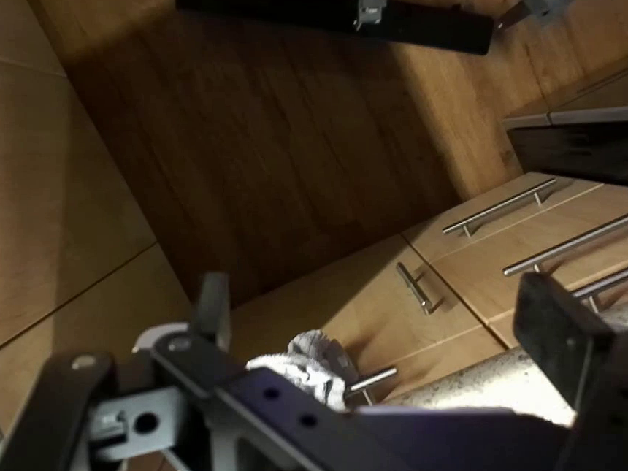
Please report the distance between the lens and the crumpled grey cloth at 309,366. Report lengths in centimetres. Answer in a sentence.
The camera is 55.7 centimeters from the crumpled grey cloth at 309,366.
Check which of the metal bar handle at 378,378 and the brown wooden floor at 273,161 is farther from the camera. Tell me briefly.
The brown wooden floor, by depth.
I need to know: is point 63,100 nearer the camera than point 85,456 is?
Nope
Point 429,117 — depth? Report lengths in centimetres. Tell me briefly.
Estimated at 120.7 centimeters.
